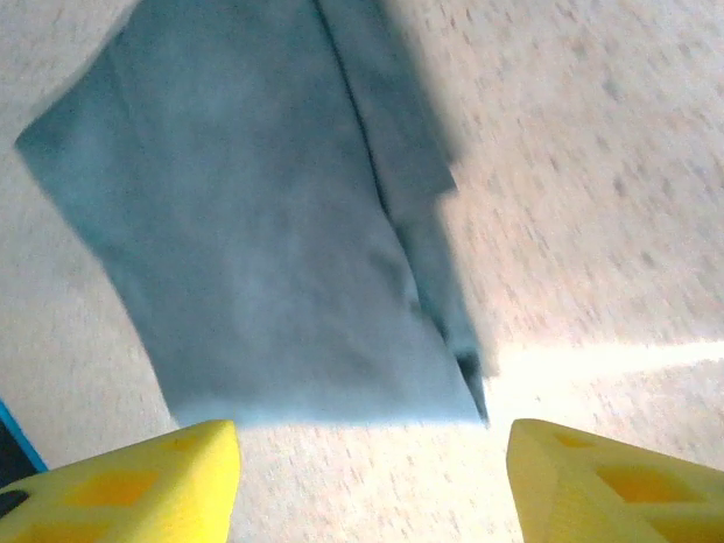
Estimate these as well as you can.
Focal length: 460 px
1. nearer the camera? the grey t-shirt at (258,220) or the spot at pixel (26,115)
I'd say the grey t-shirt at (258,220).
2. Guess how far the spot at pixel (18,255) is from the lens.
The camera is 40.6 cm from the spot at pixel (18,255).
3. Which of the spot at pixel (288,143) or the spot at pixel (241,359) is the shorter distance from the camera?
It looks like the spot at pixel (288,143) is nearer.
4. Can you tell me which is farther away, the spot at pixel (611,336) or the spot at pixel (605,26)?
My answer is the spot at pixel (611,336).
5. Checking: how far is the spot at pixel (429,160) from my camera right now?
18.9 cm.
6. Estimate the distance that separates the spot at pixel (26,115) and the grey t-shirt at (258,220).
Approximately 23.0 cm.
